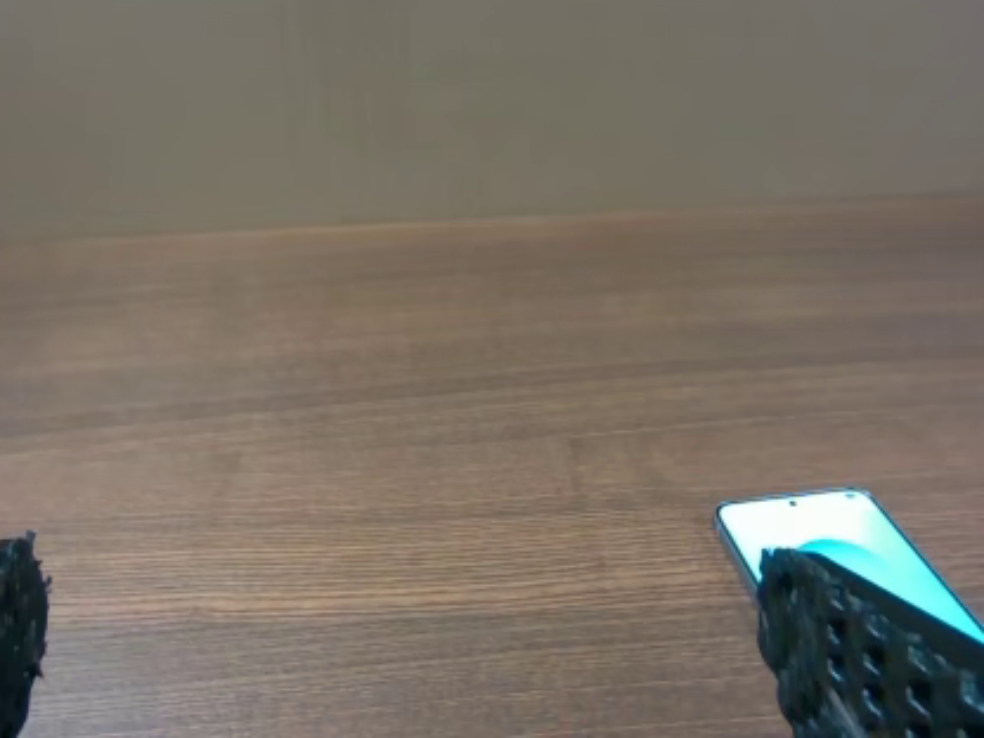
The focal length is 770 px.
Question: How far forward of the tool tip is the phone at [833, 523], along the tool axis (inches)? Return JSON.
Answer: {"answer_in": 6.9}

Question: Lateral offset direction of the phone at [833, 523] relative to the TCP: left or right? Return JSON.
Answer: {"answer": "right"}

